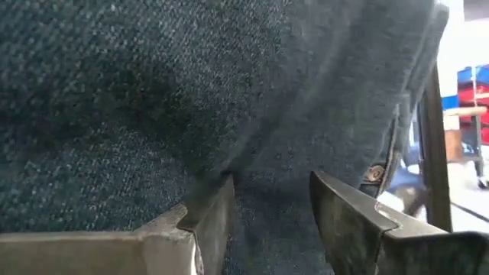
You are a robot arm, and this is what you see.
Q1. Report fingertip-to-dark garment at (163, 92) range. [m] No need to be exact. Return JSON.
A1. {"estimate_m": 0.06}

